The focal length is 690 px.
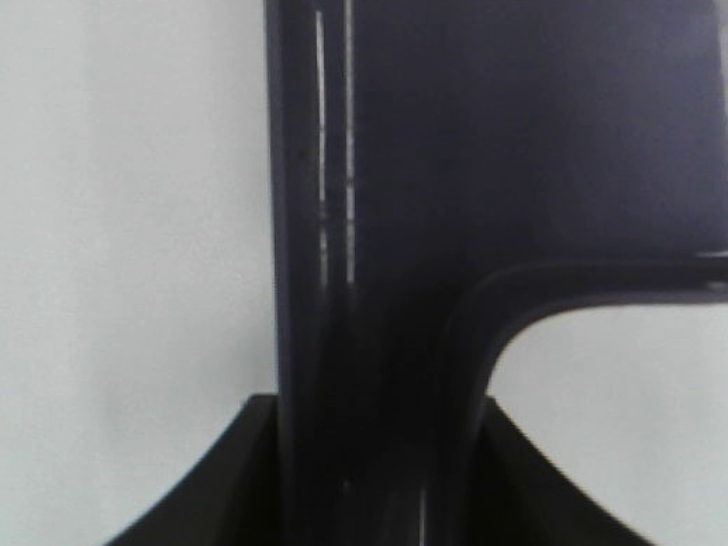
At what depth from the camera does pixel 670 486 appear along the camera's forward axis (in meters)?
0.204

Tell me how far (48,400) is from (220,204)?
0.071 m

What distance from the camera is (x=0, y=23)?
0.187m

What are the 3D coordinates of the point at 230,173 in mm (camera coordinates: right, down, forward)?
(-37, -28, 193)

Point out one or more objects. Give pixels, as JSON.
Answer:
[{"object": "dustpan handle", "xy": [371, 310]}]

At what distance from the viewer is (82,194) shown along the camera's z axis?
0.626 ft

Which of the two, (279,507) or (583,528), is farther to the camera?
(279,507)

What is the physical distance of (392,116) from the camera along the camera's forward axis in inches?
4.37

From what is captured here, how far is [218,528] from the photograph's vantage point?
0.079 metres

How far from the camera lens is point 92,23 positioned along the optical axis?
189 millimetres

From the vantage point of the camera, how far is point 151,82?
190 millimetres

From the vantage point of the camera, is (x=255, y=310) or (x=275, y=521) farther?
(x=255, y=310)

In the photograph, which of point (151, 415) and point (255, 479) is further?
point (151, 415)

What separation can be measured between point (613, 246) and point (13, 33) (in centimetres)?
16.5

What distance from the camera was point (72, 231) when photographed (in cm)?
19.1

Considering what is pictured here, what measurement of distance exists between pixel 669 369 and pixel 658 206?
107 mm

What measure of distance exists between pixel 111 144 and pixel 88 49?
0.026m

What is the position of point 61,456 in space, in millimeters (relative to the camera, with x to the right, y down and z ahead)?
(-83, 51, 194)
